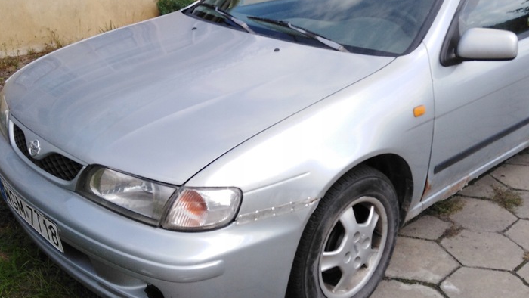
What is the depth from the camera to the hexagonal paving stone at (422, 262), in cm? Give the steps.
Edges: (393, 253), (458, 266)
Physical size across the line of sight: about 32.1 cm
Size in pixels = sqrt((458 - 393)^2 + (266 - 253)^2) = 66 px
Focal length: about 590 px
Distance = focal length * physical size / size in pixels = 590 * 32.1 / 66 = 287.0 cm
